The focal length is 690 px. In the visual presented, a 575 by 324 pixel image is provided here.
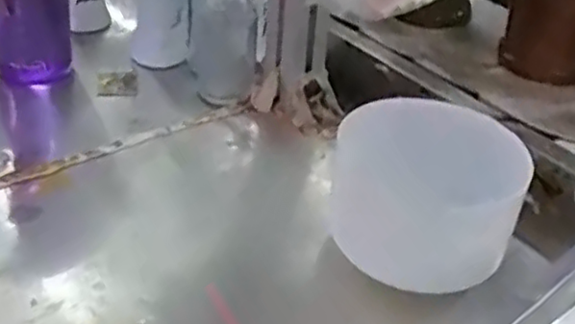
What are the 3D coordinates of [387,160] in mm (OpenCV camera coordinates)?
(66, -2, 473)

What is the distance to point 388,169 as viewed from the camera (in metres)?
0.472

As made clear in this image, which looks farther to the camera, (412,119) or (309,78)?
(309,78)

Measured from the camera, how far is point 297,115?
62.9 centimetres

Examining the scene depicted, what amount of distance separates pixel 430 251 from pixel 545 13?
284 mm

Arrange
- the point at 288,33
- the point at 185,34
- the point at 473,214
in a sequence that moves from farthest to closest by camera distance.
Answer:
1. the point at 185,34
2. the point at 288,33
3. the point at 473,214

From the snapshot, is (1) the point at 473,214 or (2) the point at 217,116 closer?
(1) the point at 473,214

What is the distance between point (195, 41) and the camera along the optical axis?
656mm

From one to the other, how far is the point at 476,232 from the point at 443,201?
26 mm

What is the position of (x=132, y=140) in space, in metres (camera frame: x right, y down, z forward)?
(-0.135, -0.018, 0.588)

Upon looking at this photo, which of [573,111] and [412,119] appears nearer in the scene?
[412,119]

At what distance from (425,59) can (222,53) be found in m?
0.195

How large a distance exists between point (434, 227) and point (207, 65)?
11.31 inches

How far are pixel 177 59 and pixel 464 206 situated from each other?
345 millimetres

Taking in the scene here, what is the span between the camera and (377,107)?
1.603 ft

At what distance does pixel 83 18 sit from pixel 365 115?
15.21 inches

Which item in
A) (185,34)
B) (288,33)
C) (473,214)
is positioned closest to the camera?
(473,214)

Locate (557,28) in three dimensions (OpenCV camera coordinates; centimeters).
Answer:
(23.5, -11.9, 62.7)

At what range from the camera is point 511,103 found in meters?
0.622

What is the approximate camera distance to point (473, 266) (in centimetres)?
45.8

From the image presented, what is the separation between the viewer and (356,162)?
0.479 m

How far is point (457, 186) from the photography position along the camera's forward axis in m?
0.455

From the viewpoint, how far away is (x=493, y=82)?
0.651 m
